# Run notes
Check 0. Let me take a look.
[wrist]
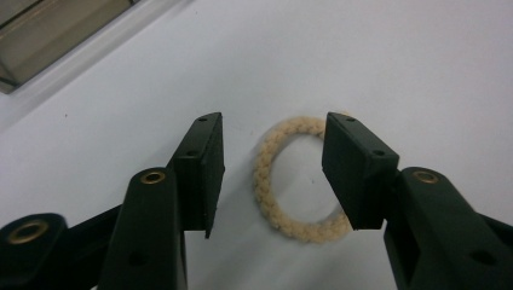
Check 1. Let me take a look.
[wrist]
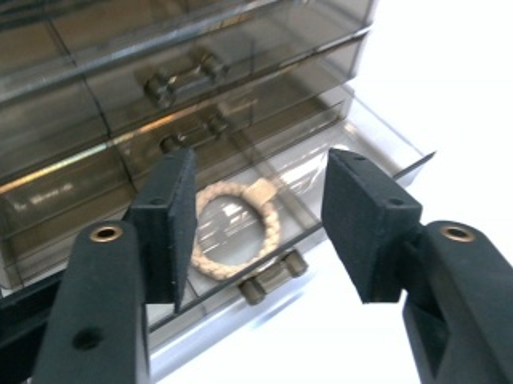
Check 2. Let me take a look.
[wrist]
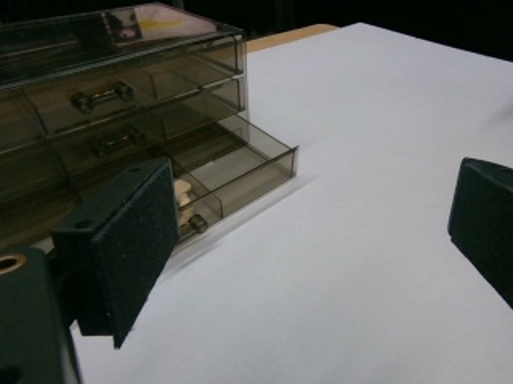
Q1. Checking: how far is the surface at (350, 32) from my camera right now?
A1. 657 mm

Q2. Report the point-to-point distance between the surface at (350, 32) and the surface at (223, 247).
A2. 576 mm

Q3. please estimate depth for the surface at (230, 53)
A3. 272 mm

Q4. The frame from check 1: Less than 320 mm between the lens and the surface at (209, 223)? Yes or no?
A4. Yes

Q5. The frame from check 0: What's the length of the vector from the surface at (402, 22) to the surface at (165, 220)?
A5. 160 mm

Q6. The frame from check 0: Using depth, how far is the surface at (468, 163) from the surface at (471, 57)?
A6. 60 mm

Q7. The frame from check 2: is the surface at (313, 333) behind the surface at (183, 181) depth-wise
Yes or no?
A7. No

